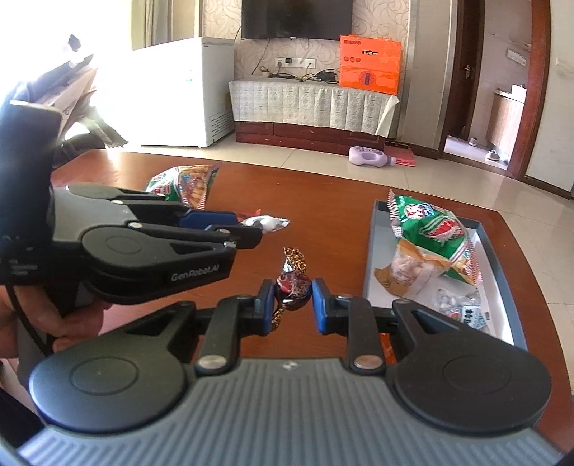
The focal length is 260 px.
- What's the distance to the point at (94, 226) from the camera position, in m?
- About 0.11 meters.
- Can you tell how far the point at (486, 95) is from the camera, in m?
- About 2.42 meters.
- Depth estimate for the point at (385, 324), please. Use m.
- About 0.08 meters.
